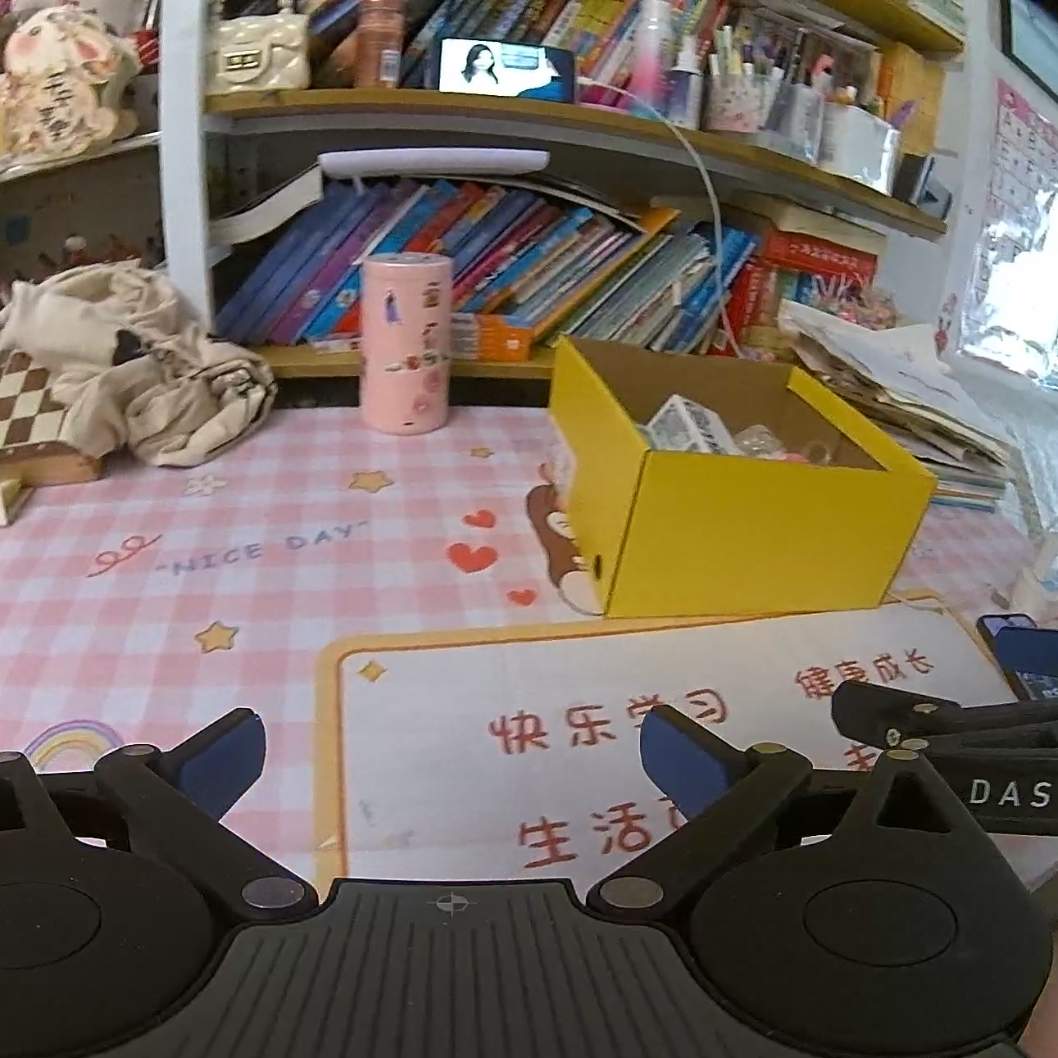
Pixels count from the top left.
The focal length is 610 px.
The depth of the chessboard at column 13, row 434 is 44 cm.
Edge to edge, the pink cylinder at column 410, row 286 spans 8 cm.
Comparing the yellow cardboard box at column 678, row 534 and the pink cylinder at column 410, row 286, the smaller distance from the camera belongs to the yellow cardboard box.
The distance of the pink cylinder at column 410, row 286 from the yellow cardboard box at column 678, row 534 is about 31 cm.
